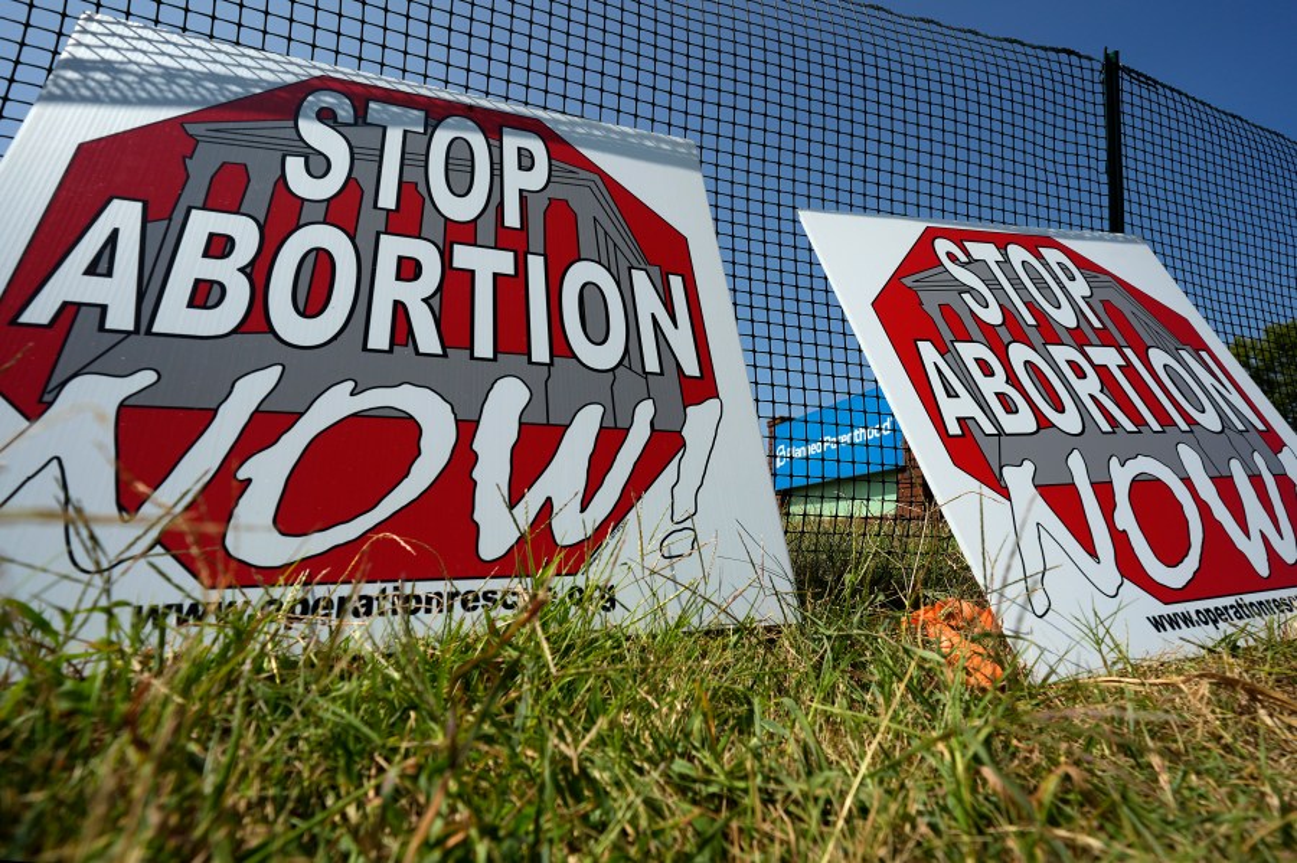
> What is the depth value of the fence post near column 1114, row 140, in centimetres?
About 267.3 centimetres.
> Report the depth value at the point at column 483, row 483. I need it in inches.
About 52.3 inches.
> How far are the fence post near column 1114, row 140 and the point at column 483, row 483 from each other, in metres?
About 2.474 metres.
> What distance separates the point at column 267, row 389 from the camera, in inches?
About 50.7 inches.
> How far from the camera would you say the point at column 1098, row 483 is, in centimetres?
About 159.7 centimetres.
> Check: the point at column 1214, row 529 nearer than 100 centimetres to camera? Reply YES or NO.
NO.
